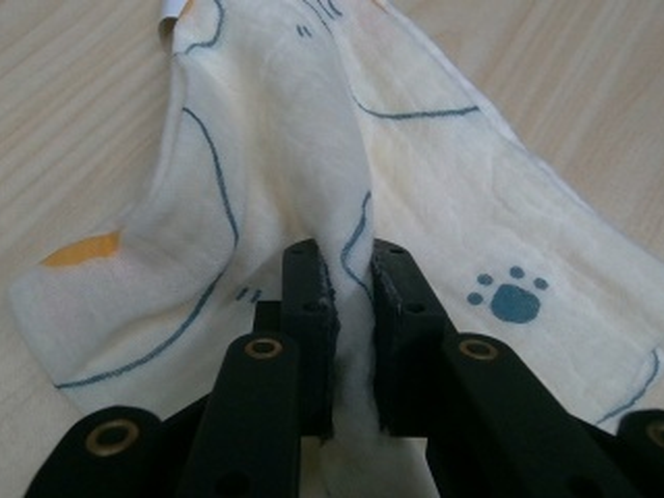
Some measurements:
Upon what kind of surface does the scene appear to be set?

A light wood-grain surface

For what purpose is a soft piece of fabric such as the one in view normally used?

It is normally used for wiping, drying or covering things.

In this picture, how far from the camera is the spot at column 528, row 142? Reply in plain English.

I'd estimate 0.14 m.

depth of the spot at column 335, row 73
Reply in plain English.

It's roughly 0.10 m from the lens.

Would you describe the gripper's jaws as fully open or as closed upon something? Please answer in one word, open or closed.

Closed

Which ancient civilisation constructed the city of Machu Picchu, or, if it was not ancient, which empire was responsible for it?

The Inca Empire

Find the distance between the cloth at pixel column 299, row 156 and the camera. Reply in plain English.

It's roughly 0.09 m from the lens.

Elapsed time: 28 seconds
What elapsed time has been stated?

The stated elapsed time is 28 seconds.

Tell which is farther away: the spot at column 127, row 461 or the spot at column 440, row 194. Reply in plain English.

I'd go with the spot at column 440, row 194.

